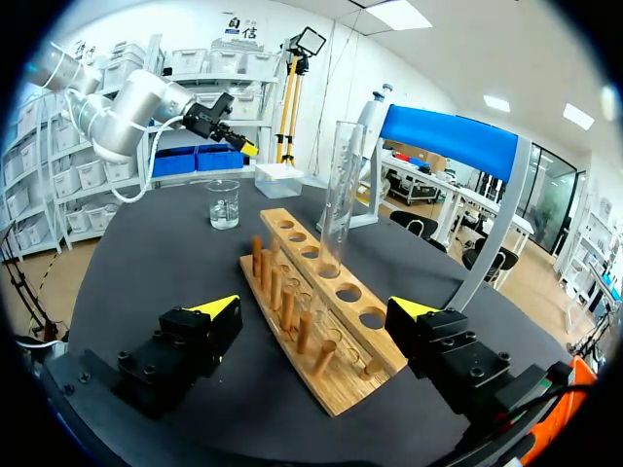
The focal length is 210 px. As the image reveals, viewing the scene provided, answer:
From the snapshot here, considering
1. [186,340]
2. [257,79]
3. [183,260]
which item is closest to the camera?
[186,340]

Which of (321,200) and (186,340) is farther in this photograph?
(321,200)

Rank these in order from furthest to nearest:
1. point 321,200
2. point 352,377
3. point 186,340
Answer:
point 321,200
point 352,377
point 186,340

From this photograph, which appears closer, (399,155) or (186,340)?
(186,340)

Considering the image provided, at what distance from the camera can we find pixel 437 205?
348.3cm

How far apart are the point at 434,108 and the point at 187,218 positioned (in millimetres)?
5140

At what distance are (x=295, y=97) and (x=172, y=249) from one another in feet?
6.48

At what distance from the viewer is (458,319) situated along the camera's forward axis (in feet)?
0.20

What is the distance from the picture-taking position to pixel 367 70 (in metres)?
2.38

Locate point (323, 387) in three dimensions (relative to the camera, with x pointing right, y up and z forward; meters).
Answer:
(0.007, -0.142, 0.140)

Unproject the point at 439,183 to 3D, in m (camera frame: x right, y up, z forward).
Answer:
(1.053, 0.373, 1.493)

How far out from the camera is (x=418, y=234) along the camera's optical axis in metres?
1.13

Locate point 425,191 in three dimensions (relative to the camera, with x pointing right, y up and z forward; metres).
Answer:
(1.918, 0.628, 3.176)

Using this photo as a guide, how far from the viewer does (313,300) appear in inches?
9.02

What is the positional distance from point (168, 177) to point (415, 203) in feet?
11.59

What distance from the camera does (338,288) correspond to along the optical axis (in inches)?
6.54

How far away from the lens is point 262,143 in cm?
203.6

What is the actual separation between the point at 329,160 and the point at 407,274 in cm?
271.6

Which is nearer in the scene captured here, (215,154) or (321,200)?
(321,200)

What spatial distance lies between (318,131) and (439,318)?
2754 millimetres

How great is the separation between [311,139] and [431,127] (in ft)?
8.16

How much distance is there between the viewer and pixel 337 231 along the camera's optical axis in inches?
6.11

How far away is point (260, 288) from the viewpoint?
0.24m
